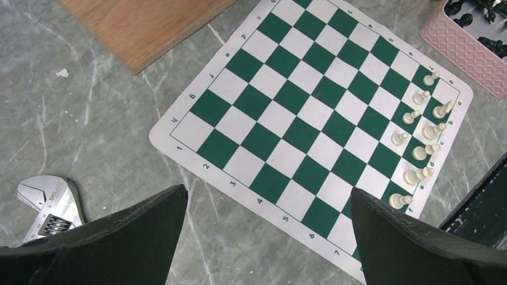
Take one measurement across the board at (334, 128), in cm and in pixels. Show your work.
Actual span ≈ 33.4 cm
Edge pixels: (216, 53), (429, 190)
Apparent span = √((429 - 216)² + (190 - 53)²) = 253 px
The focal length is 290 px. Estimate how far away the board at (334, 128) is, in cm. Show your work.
Depth = focal length × actual span / apparent span = 290 × 33.4 / 253 = 38.3 cm
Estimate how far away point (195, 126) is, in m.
0.340
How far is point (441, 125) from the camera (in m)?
0.371
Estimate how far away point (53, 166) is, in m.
0.304
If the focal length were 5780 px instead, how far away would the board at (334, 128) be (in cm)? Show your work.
Depth = focal length × actual span / apparent span = 5780 × 33.4 / 253 = 763.1 cm
